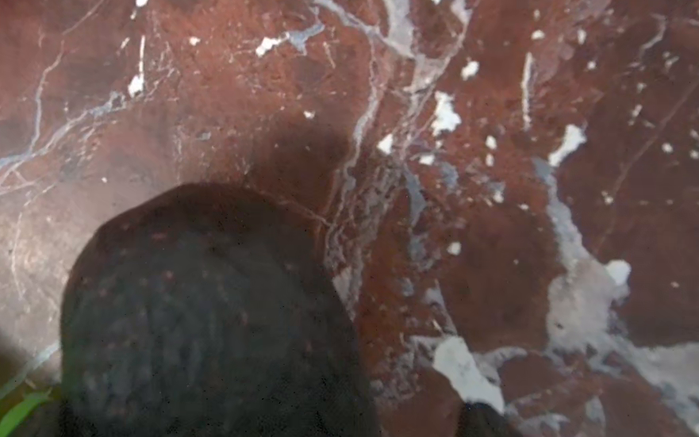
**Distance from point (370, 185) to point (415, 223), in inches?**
It comes to 0.5 inches.

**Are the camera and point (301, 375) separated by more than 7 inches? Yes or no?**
No

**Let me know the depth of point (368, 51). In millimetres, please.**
The camera is 131 millimetres from point (368, 51).

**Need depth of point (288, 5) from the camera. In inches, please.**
5.1 inches or so.

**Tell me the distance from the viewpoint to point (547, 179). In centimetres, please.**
That's 13.7 centimetres.

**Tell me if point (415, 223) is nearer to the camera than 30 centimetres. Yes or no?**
Yes

